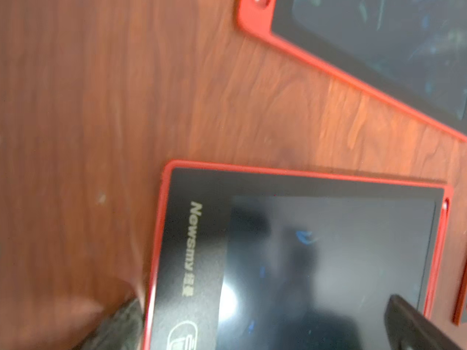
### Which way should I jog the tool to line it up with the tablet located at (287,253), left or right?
Right for the tablet located at (287,253).

